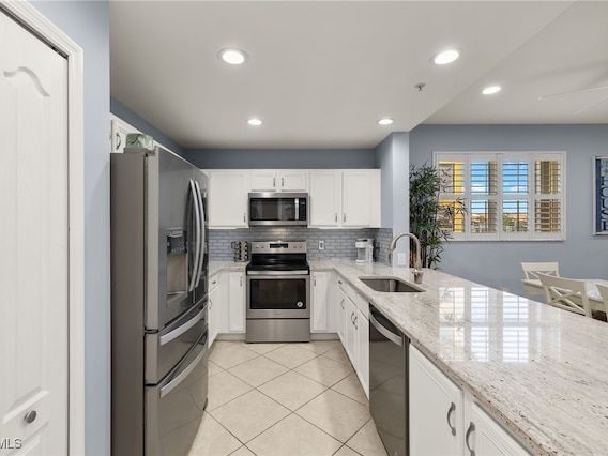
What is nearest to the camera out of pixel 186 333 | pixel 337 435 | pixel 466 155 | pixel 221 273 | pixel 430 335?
pixel 430 335

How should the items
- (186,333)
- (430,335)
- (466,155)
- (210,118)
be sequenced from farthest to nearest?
(466,155)
(210,118)
(186,333)
(430,335)

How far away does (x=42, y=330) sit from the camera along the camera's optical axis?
93 cm

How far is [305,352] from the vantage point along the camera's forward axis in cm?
325

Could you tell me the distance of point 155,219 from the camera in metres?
1.32

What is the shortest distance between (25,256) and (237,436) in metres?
1.77

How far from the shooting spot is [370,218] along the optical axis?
389cm

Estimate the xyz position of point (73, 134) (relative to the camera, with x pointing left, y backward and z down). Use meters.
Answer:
(0.91, -1.05, -0.37)

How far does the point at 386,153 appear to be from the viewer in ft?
11.9

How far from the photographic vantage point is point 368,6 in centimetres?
138

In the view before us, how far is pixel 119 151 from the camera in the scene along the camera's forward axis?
1.57 metres

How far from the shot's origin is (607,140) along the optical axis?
4196 mm

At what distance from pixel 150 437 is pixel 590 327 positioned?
2.21 meters

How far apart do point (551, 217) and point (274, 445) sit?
469 centimetres

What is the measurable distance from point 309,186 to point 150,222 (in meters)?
2.73

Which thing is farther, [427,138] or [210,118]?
[427,138]

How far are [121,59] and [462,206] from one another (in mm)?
4176

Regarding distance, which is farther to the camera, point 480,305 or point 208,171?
point 208,171

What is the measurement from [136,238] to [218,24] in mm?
1190

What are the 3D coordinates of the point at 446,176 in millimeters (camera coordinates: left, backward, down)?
(-2018, -4082, -739)

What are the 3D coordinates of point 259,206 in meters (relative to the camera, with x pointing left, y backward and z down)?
(0.61, -3.71, -0.29)

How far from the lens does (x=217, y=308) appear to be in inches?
134

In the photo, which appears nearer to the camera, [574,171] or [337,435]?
[337,435]
